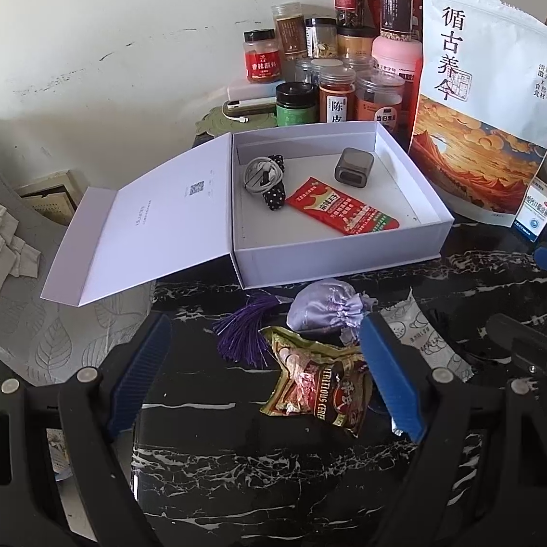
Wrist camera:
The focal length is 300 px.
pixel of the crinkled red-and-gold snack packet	(318, 388)
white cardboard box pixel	(342, 248)
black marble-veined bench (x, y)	(251, 461)
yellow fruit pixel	Not in frame.
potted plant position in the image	Potted plant not visible.
